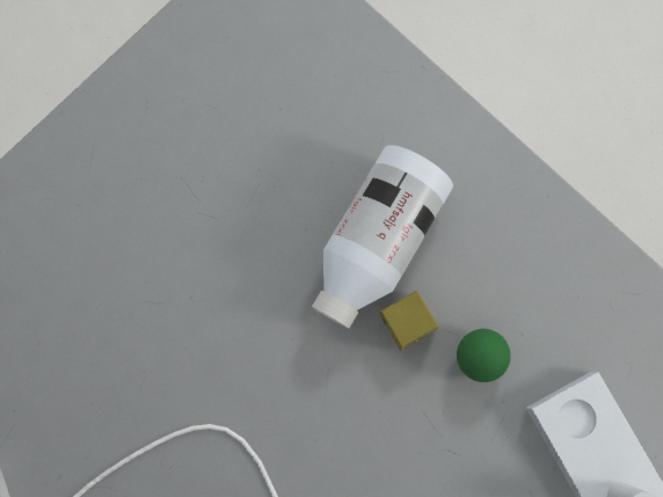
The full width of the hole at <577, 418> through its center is 0.03 m.
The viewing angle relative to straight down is 11 deg.
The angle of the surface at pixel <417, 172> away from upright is 82 deg.
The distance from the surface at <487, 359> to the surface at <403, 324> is 0.06 m.
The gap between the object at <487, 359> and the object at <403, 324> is 0.02 m.
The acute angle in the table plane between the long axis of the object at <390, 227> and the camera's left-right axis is 59 deg.
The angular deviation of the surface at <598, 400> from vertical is 90 deg.
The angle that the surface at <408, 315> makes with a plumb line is 90 deg.
